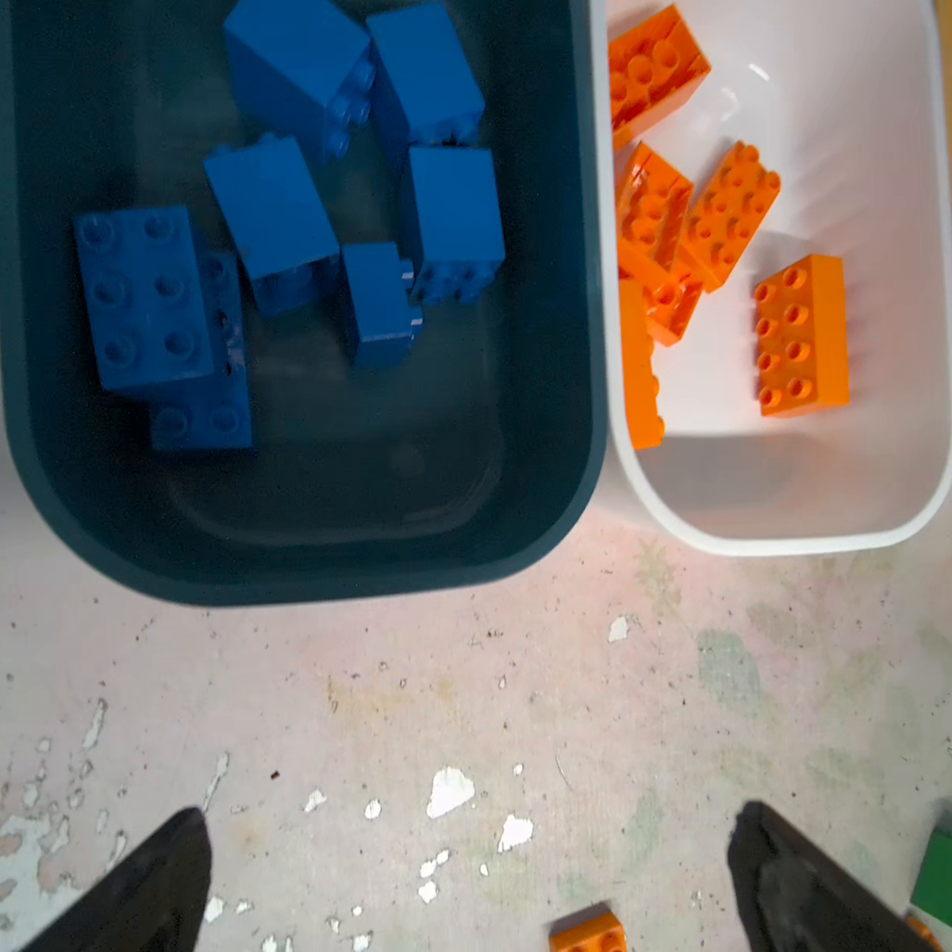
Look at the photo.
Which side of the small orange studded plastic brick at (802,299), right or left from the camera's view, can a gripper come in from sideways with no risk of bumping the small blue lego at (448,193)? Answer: right
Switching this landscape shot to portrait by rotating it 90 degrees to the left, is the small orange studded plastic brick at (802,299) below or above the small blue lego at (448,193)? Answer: above
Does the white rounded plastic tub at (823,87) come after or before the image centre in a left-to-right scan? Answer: after
